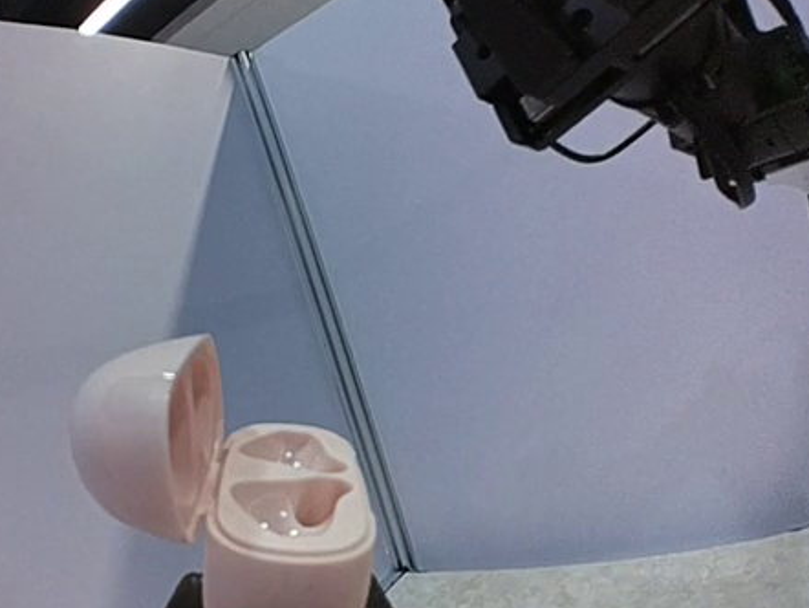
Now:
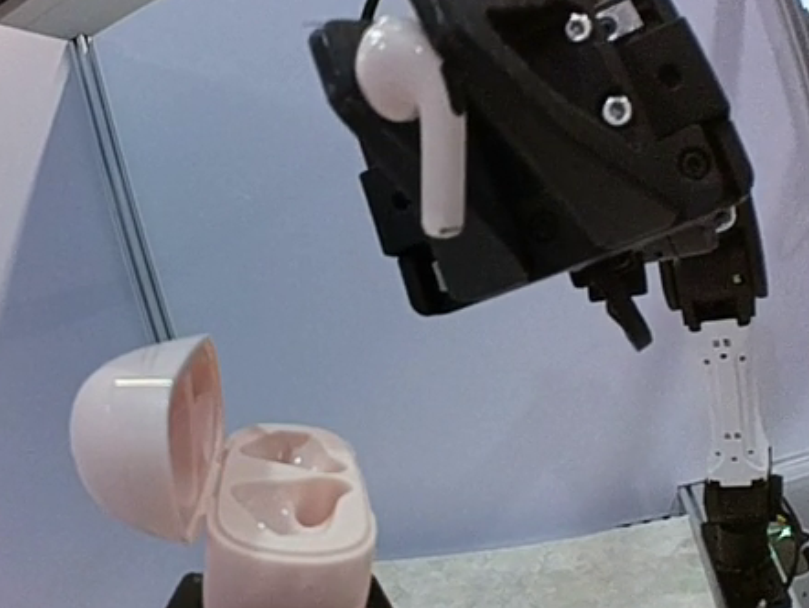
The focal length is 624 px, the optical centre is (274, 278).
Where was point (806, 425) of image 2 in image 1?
out of view
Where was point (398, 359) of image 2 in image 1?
[570, 358]
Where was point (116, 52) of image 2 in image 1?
[280, 66]
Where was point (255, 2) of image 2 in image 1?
[409, 8]
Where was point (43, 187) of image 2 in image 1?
[215, 197]
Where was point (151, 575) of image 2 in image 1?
hidden
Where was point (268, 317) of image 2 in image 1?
[441, 320]
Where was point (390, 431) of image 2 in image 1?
[563, 432]
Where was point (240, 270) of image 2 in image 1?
[413, 273]
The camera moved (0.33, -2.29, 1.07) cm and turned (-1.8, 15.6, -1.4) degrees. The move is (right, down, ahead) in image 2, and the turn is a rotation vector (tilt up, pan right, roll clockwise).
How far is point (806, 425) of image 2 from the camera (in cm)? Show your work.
In image 1: out of view, so can't triangulate
Estimated depth ≈ 62.8 cm
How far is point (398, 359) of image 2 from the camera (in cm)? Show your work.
In image 1: (570, 358)
Lens distortion: too large to triangulate
Estimated depth ≈ 86.4 cm
